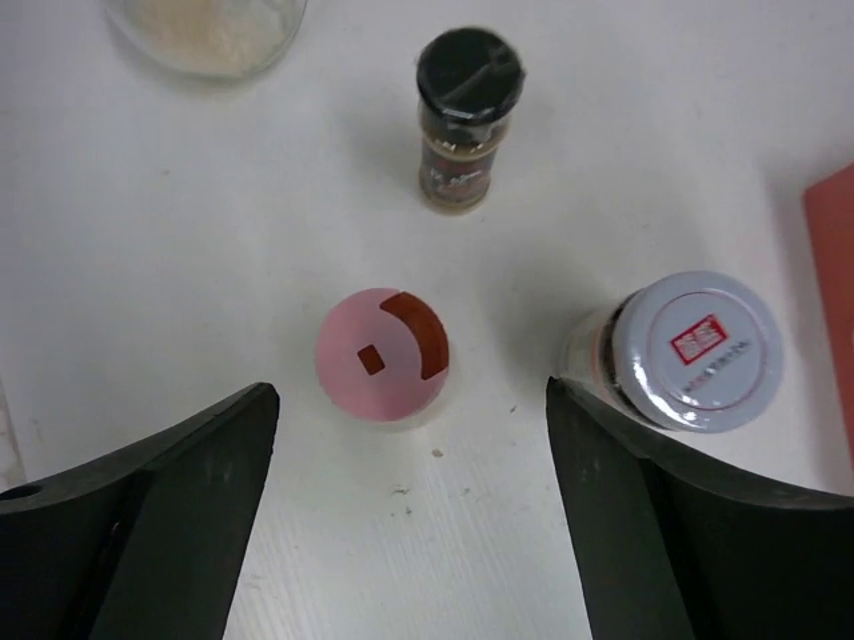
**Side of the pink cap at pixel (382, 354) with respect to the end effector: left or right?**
Hmm, left.

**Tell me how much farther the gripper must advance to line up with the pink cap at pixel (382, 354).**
1.0 inches more.

